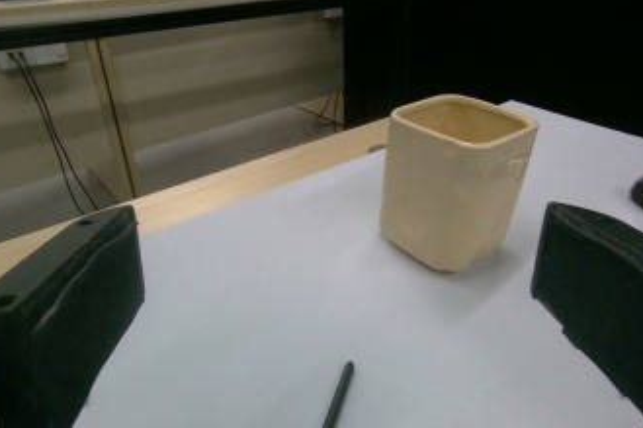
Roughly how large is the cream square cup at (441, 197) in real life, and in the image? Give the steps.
Real size: about 13.2 cm
Opposite edges: (423, 261), (471, 98)
Size in the image = sqrt((471 - 423)^2 + (261 - 98)^2) = 170 px
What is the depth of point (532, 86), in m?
1.089
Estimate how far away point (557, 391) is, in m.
0.236
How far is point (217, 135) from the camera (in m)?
1.991
